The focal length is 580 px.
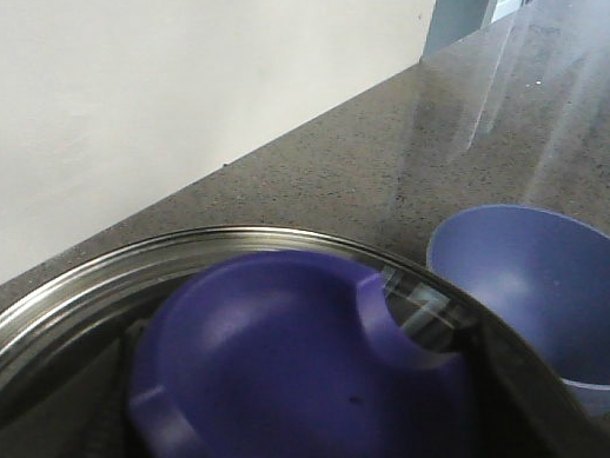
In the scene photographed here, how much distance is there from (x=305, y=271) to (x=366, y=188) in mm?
411

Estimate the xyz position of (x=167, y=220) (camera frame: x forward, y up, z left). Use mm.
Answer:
(449, 6, 106)

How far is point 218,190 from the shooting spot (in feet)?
1.595

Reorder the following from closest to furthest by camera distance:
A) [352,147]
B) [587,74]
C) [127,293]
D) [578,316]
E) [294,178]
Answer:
[127,293] < [578,316] < [294,178] < [352,147] < [587,74]

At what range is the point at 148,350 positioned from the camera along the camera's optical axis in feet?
0.302

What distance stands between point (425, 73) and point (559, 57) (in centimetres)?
22.3

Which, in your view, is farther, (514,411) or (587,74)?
(587,74)

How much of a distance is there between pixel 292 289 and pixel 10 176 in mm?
304

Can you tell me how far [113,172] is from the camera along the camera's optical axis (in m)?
0.416

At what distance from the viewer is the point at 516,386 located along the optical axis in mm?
84

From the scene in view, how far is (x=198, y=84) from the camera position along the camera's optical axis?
0.440 meters

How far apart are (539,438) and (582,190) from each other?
0.531 meters

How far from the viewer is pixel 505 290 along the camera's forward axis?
1.368 ft

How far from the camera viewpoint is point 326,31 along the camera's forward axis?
1.789ft

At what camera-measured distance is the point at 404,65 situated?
71.9cm

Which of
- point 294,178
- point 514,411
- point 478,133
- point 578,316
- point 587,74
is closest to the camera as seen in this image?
point 514,411

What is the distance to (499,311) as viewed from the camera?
408mm

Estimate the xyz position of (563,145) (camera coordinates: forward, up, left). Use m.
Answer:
(0.608, 0.088, -0.271)

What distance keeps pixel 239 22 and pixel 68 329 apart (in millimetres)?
335

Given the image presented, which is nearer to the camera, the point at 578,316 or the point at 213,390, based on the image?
the point at 213,390

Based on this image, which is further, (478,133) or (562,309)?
(478,133)

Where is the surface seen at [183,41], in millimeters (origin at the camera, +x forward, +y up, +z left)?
(407, 133, 86)

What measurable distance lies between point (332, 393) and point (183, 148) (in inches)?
15.41
